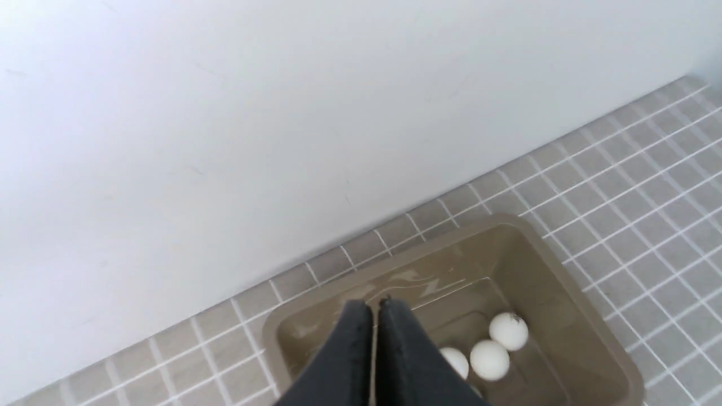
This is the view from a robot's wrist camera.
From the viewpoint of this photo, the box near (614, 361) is 46.5 cm away.
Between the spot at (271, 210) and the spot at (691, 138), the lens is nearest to the spot at (271, 210).
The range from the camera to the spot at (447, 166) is 60.4 cm.
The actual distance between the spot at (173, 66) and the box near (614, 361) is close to 43.8 cm.
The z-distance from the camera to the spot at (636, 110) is 74.3 cm.
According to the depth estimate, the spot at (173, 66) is 30.1 cm from the camera.
